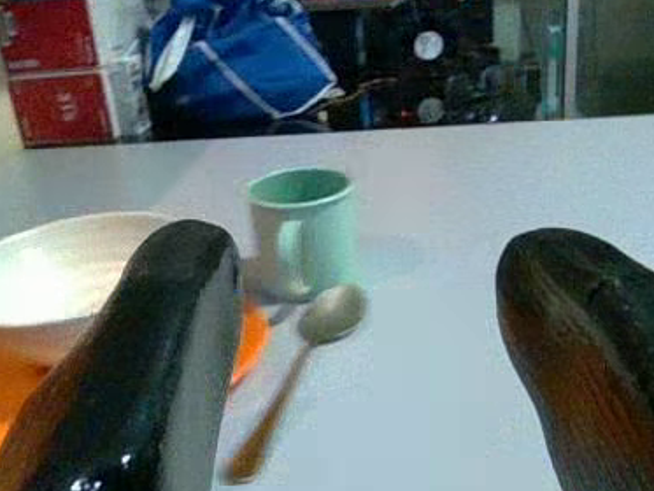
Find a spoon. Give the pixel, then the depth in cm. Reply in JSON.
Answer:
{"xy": [290, 372], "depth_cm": 44.3}

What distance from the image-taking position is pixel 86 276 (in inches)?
20.02

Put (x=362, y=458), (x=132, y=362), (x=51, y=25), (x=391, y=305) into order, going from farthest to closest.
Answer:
(x=51, y=25), (x=391, y=305), (x=362, y=458), (x=132, y=362)

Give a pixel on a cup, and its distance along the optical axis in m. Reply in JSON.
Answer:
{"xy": [300, 234], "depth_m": 0.492}

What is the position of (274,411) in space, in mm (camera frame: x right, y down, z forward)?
(-30, 93, 411)

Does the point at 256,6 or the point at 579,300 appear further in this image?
the point at 256,6

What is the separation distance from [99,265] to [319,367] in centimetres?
18.3

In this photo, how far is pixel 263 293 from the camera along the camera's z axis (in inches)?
20.64

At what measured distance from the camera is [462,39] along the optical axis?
3.855 feet

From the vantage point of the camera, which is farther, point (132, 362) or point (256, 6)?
point (256, 6)

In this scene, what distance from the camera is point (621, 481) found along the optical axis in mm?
70

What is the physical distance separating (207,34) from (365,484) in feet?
2.620

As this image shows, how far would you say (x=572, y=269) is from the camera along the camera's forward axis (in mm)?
85

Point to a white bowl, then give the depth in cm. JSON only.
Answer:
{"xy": [46, 283], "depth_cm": 49.8}

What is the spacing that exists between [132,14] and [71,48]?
0.131 meters

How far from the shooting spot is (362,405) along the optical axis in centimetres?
40.8

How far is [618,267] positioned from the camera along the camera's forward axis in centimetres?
8.3

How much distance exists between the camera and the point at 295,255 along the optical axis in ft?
1.626

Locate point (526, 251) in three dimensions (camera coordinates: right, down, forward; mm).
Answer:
(27, 1, 96)

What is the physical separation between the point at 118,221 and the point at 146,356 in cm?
47.7
